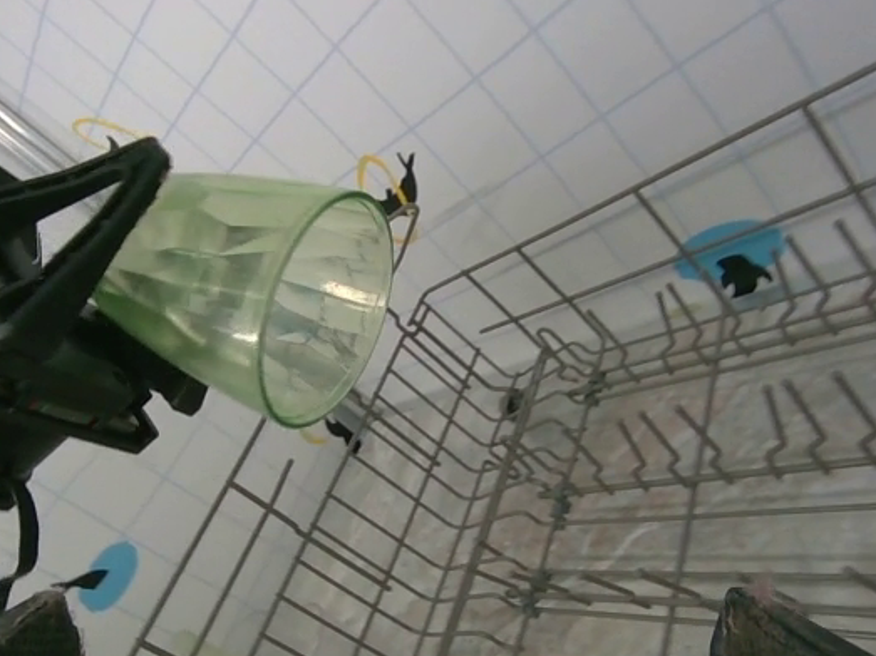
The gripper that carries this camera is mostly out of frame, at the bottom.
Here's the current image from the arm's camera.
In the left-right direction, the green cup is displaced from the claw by 4.1 cm left.
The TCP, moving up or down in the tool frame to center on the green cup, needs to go 1.6 cm up.
